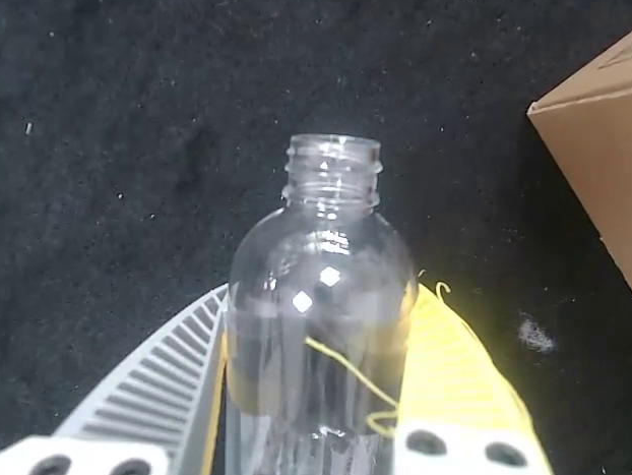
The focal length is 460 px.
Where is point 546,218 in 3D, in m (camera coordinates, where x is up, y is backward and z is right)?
(0.006, -0.154, 0.075)

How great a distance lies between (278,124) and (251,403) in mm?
84

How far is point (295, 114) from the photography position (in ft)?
0.47

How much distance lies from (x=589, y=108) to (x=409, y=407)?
3.37 inches

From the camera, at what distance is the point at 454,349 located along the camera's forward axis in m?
0.10

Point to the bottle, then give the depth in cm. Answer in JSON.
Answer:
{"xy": [328, 259], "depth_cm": 10.0}

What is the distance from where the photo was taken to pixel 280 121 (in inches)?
5.68

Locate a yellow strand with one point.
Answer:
(342, 360)

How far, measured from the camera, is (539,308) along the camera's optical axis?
0.16m

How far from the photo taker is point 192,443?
8.2 centimetres

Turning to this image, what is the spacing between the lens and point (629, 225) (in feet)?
0.44

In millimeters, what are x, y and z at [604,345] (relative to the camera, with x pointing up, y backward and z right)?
(-37, -162, 98)

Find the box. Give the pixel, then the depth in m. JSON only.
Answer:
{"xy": [599, 127], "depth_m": 0.117}

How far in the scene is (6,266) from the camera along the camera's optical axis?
0.472 ft

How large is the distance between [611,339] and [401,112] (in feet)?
0.35

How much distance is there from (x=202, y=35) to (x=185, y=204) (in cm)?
5.2

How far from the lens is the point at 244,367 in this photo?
0.334 feet
